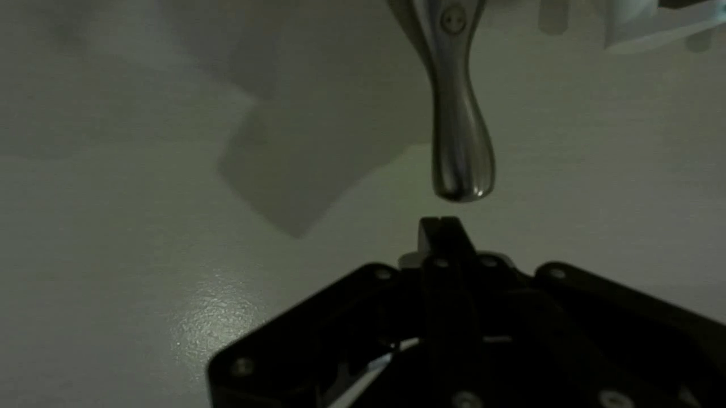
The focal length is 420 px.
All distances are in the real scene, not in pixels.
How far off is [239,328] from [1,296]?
5.30 inches

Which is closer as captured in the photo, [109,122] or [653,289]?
[109,122]

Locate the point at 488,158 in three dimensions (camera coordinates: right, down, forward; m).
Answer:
(0.047, -0.018, 0.161)

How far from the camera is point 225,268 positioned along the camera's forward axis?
270mm

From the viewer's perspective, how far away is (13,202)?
237 mm

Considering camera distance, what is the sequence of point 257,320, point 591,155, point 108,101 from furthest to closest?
point 591,155 > point 257,320 > point 108,101

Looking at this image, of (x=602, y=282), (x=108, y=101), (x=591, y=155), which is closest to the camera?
(x=602, y=282)

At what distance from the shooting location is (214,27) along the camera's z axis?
250 mm

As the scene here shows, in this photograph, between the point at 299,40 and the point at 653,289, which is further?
the point at 653,289

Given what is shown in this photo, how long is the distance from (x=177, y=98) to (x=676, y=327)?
0.26 metres

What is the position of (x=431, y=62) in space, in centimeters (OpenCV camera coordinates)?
(2.5, -5.4, 15.7)

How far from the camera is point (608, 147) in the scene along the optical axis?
1.085 feet

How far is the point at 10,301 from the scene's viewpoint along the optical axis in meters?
0.24

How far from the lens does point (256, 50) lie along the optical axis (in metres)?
0.26

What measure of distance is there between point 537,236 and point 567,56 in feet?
0.45

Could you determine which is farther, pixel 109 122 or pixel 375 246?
pixel 375 246

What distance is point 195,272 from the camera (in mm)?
265

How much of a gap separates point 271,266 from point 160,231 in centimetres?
7.1

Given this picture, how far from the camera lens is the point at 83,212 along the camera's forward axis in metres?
0.25

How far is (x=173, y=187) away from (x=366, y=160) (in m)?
0.12

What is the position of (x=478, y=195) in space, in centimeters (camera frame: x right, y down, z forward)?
(4.4, -0.4, 16.2)

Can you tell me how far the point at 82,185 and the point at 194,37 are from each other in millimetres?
109

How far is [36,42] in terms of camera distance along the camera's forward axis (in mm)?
230
